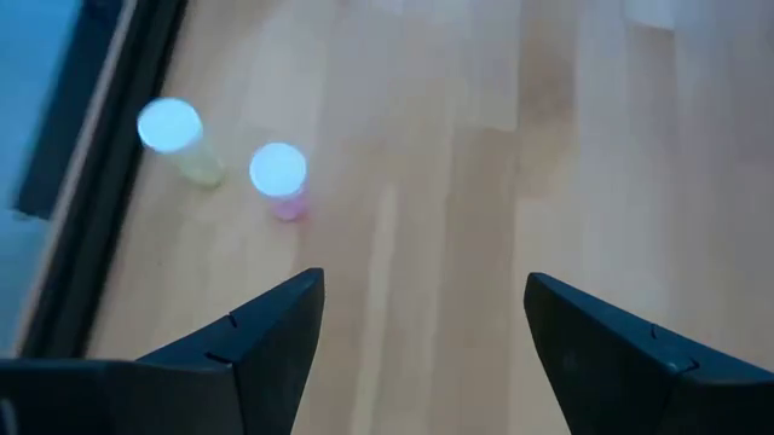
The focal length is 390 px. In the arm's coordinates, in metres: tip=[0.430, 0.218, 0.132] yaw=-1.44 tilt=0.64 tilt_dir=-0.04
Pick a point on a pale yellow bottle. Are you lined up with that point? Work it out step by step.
Pale yellow bottle: pixel (171, 128)
Spot straight below the gripper: (379, 313)
Gap right in the picture ≈ -0.106 m
Gap up in the picture ≈ 0.081 m
Picture right, in the arm's axes = (cos(yaw), sin(yaw)) = (cos(-1.44), sin(-1.44)) = (0.130, -0.991)
Picture up, in the arm's axes = (-sin(yaw), cos(yaw)) = (0.991, 0.130)
Move = gap right · picture right + gap up · picture up = -0.106 · (0.130, -0.991) + 0.081 · (0.991, 0.130) = (0.066, 0.116) m
Goal = tip + move = (0.430, 0.218) + (0.066, 0.116) = (0.496, 0.334) m
Distance to move = √(0.066² + 0.116²) = 0.133 m
Lined up (within 0.02 m)? 0.133 ≥ 0.02, so no
